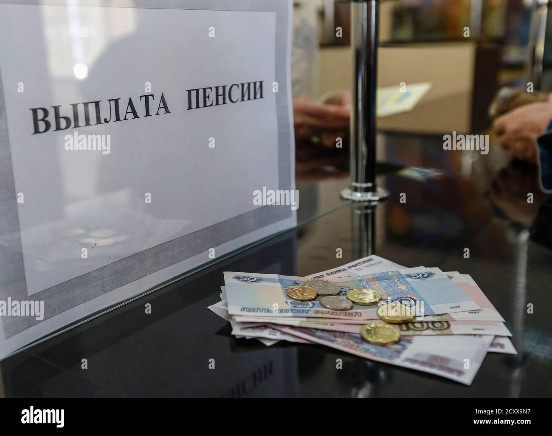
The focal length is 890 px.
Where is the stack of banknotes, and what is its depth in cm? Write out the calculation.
Location: (341, 329)
Edge pixels: (222, 297), (509, 333)
Apparent size = sqrt((509 - 222)**2 + (333 - 297)**2) = 289 px
Physical size ~ 16.3 cm
Distance = focal length * physical size / apparent size = 890 * 16.3 / 289 = 50.2 cm
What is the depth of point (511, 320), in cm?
50.7
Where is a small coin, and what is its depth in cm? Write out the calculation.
Location: (380, 334)
Edge pixels: (360, 332), (400, 336)
Apparent size = sqrt((400 - 360)**2 + (336 - 332)**2) = 40 px
Physical size ~ 2.2 cm
Distance = focal length * physical size / apparent size = 890 * 2.2 / 40 = 49.0 cm
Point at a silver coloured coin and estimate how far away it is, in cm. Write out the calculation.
Location: (323, 286)
Edge pixels: (305, 282), (340, 290)
Apparent size = sqrt((340 - 305)**2 + (290 - 282)**2) = 36 px
Physical size ~ 2.2 cm
Distance = focal length * physical size / apparent size = 890 * 2.2 / 36 = 54.4 cm
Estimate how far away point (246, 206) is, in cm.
63.9
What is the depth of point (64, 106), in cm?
49.9
